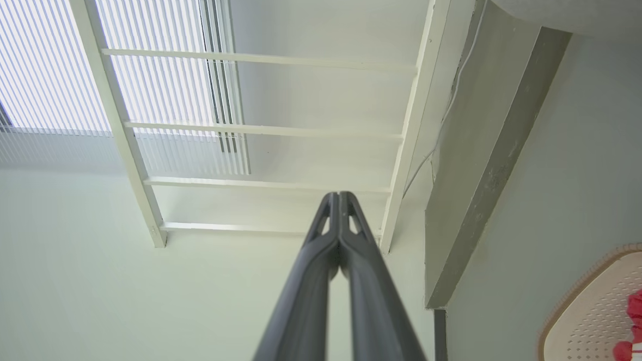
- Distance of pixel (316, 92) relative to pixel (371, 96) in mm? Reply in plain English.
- Roughly 195 millimeters.
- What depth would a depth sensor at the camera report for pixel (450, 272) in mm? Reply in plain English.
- 862 millimeters or so.
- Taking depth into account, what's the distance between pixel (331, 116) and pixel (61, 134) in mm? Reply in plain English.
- Somewhere around 1105 millimeters.
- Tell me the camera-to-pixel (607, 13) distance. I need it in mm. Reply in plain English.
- 180 millimeters from the camera.
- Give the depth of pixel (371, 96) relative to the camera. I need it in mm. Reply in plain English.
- Depth: 940 millimeters.
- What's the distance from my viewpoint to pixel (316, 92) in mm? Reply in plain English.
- About 938 millimeters.
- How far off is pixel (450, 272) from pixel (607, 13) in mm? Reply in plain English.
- Around 836 millimeters, point to point.
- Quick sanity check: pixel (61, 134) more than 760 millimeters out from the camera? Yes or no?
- yes
